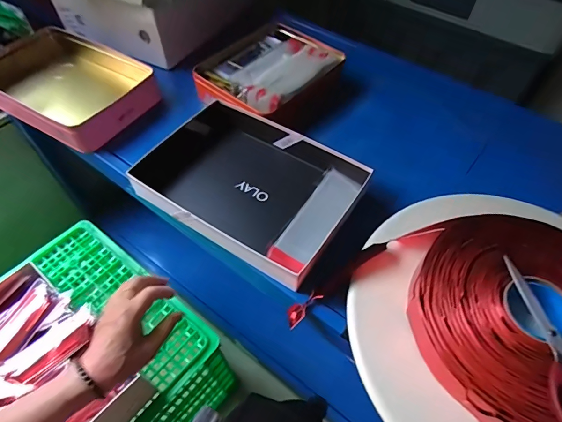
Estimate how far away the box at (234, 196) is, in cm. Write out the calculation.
Opposite edges: (170, 133), (335, 235)
Physical span ≈ 30.5 cm
Span in the image = sqrt((335 - 170)^2 + (235 - 133)^2) = 194 px
Focal length ≈ 360 px
Depth = focal length * physical span / span in the image = 360 * 30.5 / 194 = 56.6 cm
